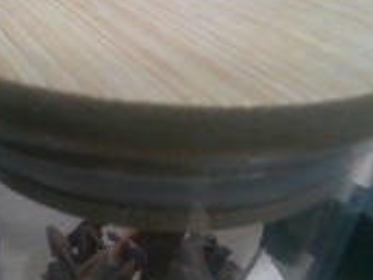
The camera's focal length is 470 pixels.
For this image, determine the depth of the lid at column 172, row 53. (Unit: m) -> 0.049 m.
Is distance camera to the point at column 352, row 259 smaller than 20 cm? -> yes
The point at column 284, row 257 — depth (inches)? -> Somewhere near 2.5 in.
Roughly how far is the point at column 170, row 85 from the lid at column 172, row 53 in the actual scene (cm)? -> 0.7 cm or so.
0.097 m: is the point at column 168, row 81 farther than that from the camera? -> no
